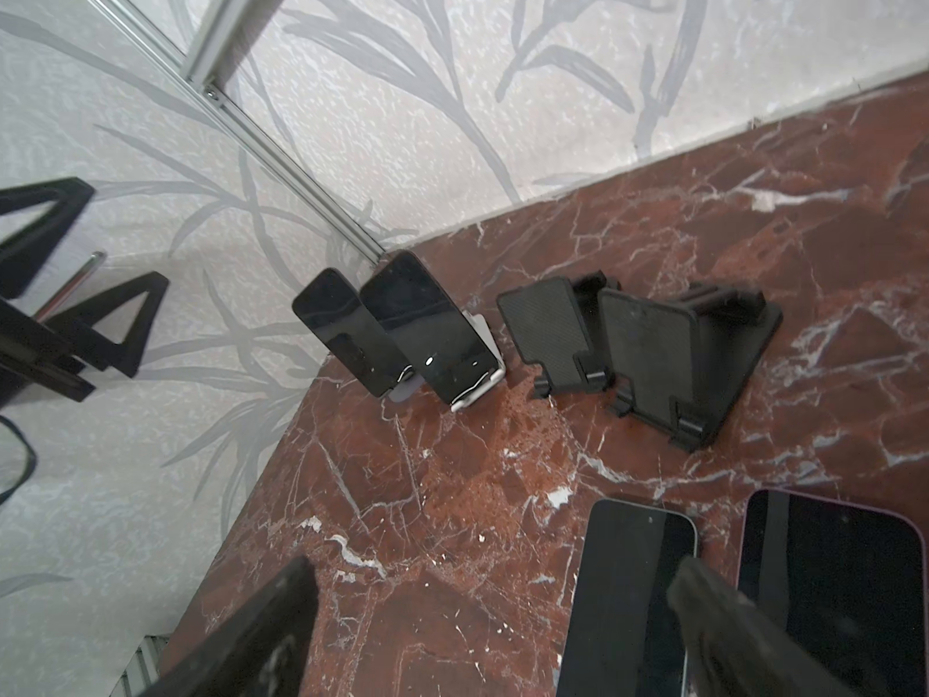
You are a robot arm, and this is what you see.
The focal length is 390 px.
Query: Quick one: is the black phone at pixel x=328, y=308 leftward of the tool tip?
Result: yes
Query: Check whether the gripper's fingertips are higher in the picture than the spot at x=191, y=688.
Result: Yes.
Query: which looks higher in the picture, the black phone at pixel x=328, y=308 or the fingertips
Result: In the picture, the black phone at pixel x=328, y=308 appears higher than the fingertips.
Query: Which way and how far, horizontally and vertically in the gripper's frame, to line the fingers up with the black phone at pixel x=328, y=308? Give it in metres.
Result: It's 0.181 metres left and 0.075 metres down.
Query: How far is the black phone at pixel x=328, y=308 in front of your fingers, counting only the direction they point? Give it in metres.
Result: 0.364 metres in the pointing direction.
